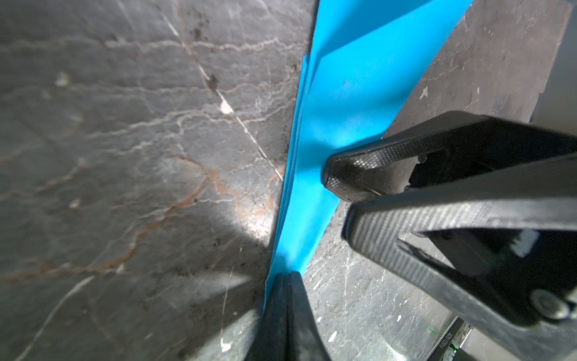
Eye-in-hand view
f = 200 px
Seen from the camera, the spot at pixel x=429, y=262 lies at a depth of 2.7 in.
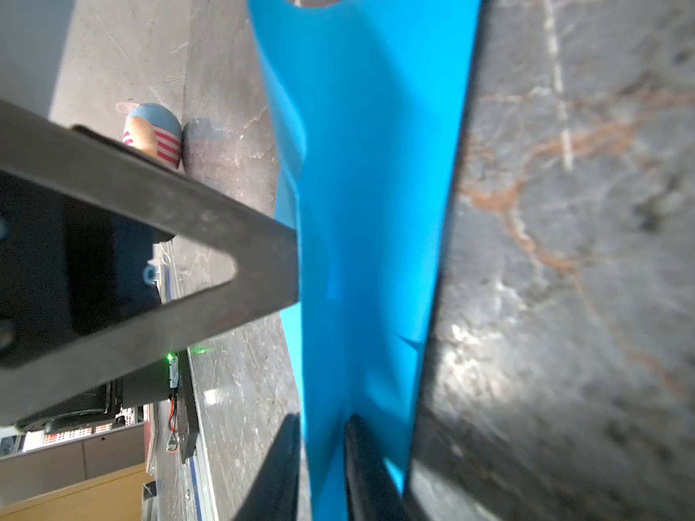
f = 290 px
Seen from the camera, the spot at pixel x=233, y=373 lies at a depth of 7.9 in.
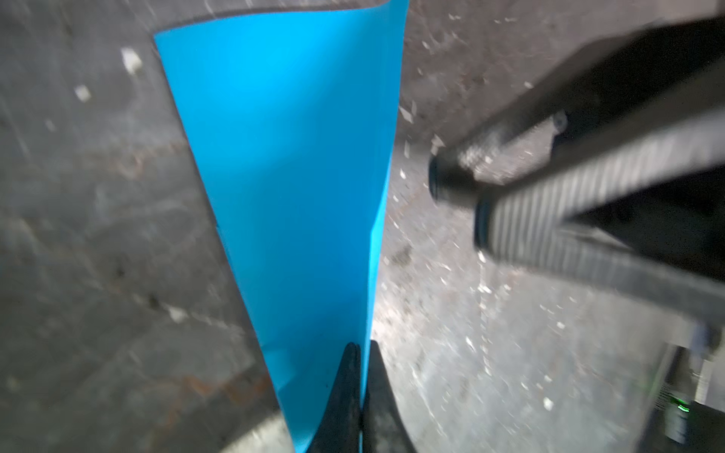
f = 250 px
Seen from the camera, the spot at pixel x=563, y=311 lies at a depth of 8.1 in.
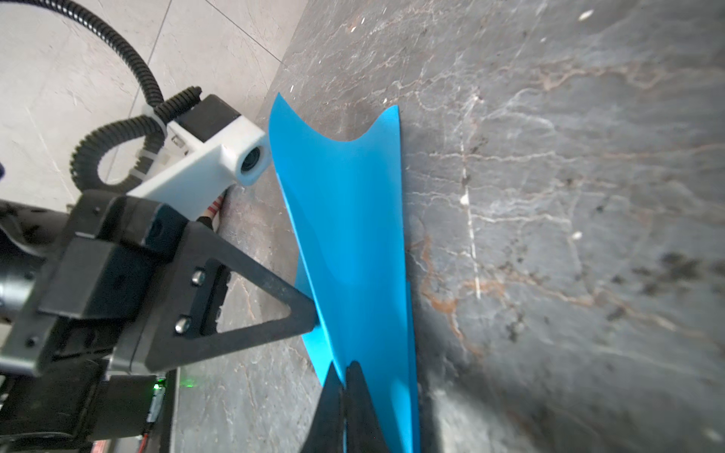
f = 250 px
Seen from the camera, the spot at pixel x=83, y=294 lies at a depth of 3.6 in.
